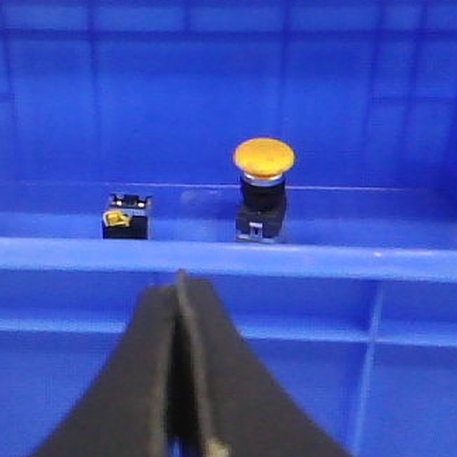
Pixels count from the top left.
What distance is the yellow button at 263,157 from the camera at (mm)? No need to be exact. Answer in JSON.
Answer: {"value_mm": 444}
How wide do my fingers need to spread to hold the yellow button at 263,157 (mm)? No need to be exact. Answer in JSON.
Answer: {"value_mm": 38}
